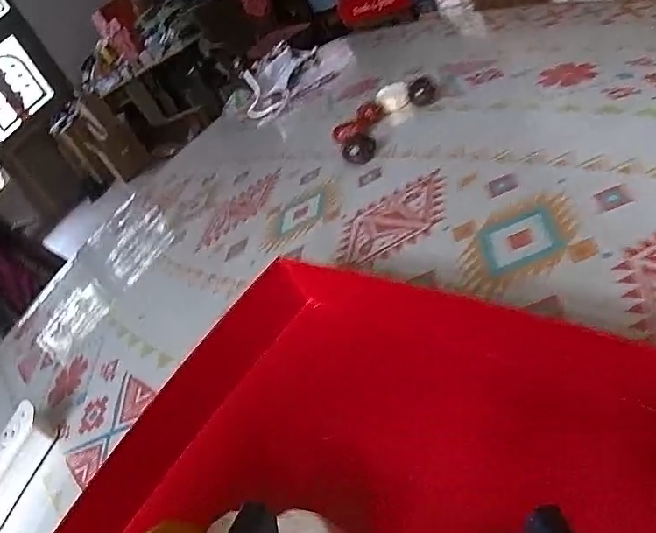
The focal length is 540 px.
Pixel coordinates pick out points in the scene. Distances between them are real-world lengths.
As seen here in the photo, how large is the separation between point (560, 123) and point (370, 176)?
141 mm

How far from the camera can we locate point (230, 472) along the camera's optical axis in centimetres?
23.4

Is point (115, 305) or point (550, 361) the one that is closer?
point (550, 361)

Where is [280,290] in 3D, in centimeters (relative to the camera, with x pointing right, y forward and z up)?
(-2.6, 29.1, -1.2)

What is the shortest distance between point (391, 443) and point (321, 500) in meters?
0.04

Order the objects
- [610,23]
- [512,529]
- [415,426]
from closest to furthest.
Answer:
[512,529] → [415,426] → [610,23]

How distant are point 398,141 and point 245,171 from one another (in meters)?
0.18

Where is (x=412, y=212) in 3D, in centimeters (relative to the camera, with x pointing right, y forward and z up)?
(5.1, 32.9, 3.4)

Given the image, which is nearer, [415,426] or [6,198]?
[415,426]

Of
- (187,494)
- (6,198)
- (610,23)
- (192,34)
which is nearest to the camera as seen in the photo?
(187,494)

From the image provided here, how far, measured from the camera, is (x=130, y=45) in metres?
3.73

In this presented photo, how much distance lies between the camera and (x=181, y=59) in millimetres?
3600

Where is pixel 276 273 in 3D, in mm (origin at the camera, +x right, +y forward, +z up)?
(-28, 288, -3)

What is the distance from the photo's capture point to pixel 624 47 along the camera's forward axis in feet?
1.27

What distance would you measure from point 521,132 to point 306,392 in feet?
0.75

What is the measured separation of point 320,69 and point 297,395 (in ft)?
1.92

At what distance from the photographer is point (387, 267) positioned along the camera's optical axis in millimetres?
297

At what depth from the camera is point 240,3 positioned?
3.28 meters

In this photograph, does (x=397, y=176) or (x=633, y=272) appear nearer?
(x=633, y=272)

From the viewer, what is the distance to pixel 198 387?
0.27m

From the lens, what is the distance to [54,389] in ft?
1.36

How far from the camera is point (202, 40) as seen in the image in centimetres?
328.1

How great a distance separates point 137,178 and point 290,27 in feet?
5.39
